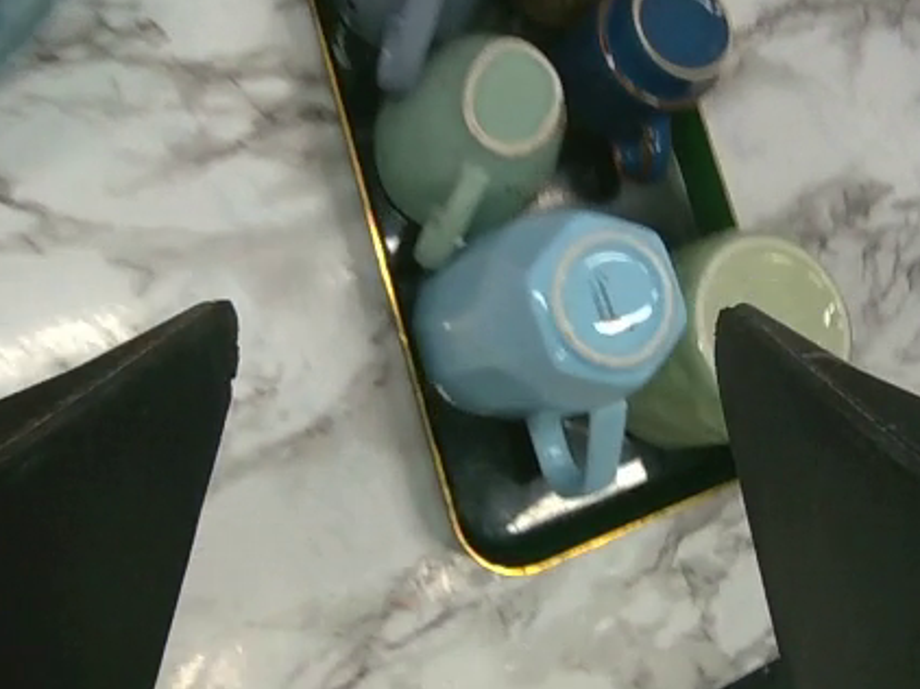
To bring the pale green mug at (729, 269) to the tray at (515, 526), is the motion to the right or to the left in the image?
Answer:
Left
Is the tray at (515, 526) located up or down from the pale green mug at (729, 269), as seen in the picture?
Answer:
Down
